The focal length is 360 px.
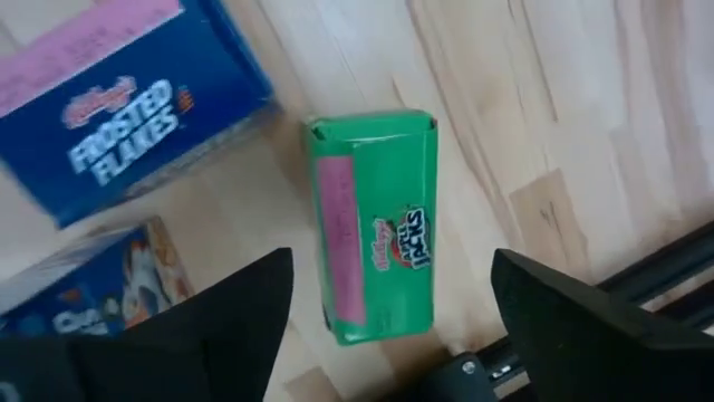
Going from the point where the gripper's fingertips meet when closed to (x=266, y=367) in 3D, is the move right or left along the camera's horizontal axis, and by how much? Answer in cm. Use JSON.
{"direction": "left", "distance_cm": 3.2}

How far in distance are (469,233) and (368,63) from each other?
134 mm

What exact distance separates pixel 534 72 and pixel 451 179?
0.09 meters

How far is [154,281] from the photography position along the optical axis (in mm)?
180

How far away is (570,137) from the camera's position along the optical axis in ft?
0.83

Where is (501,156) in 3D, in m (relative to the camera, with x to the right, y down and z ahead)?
(0.098, -0.031, 0.247)

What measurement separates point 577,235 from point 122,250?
0.29 metres

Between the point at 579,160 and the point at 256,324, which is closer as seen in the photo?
the point at 256,324

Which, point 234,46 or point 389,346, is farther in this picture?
point 389,346

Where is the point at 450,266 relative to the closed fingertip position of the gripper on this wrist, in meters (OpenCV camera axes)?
(0.054, 0.027, 0.148)

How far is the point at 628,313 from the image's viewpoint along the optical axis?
67 millimetres

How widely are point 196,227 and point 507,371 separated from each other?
0.804 ft

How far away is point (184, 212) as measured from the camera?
0.716 ft

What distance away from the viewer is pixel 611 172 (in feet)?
0.87

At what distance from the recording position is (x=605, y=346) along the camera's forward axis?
0.06 meters

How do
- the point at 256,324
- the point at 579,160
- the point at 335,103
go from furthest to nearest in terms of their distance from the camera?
1. the point at 579,160
2. the point at 335,103
3. the point at 256,324

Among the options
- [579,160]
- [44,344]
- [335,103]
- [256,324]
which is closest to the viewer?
[44,344]

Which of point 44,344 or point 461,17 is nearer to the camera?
point 44,344

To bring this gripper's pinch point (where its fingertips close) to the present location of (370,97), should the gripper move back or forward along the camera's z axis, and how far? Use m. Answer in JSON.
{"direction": "forward", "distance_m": 0.114}

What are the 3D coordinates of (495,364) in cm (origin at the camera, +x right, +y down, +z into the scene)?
(10.3, 12.2, 26.9)

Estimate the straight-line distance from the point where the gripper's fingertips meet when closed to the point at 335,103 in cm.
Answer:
13.8

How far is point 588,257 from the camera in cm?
27.6

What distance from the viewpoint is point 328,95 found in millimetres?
218

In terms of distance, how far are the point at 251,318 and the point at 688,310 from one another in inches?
14.45

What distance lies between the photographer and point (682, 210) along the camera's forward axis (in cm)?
28.1

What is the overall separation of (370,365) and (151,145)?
22.3cm

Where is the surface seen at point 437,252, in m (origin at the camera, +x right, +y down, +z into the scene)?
(0.055, 0.035, 0.254)
